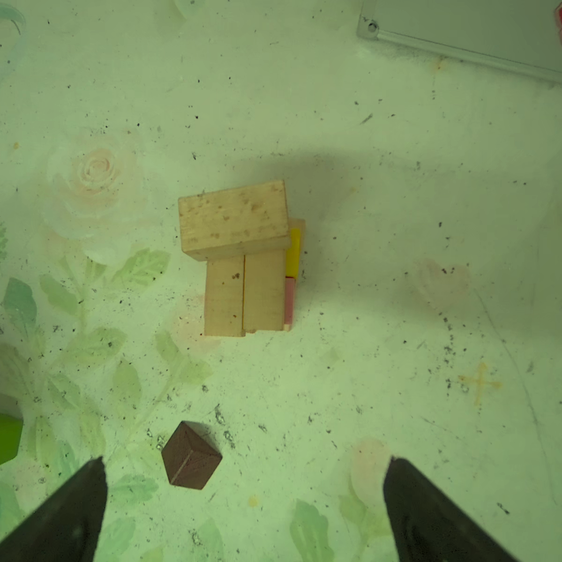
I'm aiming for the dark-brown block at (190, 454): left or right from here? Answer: Left
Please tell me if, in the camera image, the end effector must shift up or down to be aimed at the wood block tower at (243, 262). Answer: Up
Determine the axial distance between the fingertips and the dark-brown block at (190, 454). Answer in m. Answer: 0.088 m
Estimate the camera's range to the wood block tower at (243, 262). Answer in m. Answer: 0.195 m
